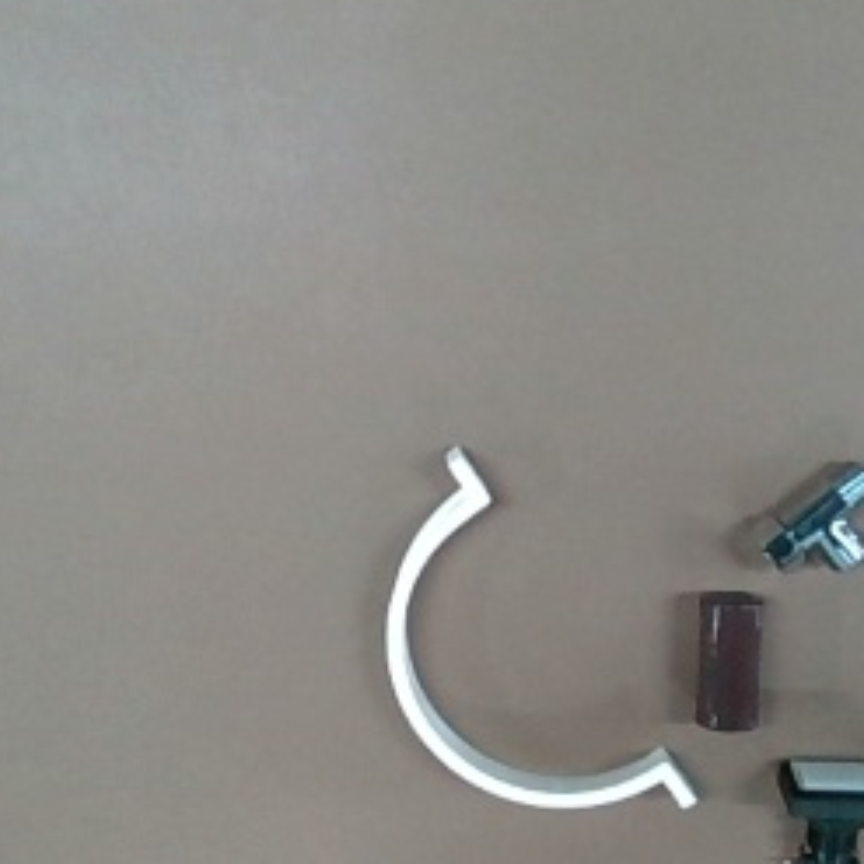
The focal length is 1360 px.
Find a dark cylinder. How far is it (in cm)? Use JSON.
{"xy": [725, 701], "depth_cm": 62.3}
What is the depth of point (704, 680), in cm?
62.9
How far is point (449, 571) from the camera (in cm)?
64.5
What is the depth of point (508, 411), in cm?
63.0
